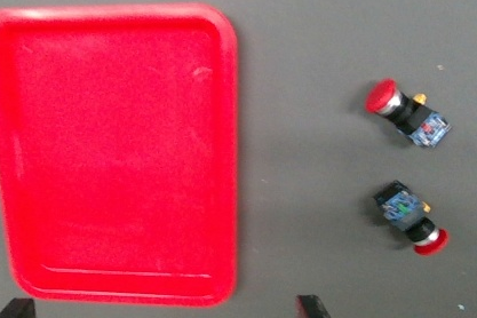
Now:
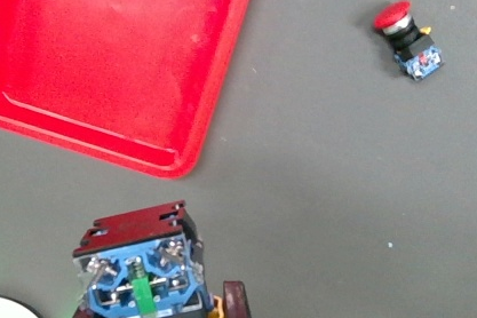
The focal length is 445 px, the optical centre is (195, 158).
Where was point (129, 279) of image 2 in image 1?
moved
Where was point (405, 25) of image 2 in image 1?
[398, 103]
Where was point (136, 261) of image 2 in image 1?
out of view
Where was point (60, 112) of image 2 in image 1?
[95, 268]
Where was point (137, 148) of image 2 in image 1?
[176, 282]
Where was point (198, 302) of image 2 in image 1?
moved
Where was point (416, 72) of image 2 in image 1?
[425, 142]
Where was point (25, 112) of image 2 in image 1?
[64, 277]
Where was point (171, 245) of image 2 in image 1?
moved
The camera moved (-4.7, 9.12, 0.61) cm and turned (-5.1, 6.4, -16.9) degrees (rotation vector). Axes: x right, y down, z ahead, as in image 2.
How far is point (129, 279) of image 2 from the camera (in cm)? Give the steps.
Match in image 1: it moved, so can't triangulate
Depth by eye ≈ 12.9 cm
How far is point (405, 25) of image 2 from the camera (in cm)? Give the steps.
Match in image 1: (398, 103)
Lens distortion: small
Corrected for the turn = (398, 103) rotated by (5.1, -6.4, 16.9) degrees = (355, 119)
Parallax in y = 119 - 25 = 94 px
Pixels from centre = 119 - 158 = -39 px
Depth = (focal length · move down - pixels from centre · move ahead) / parallax = (445 · 9.12 - (-39) · 0.61) / 94 = (4058.4 - (-23.79)) / 94 = 4082.19 / 94 = 43.4 cm
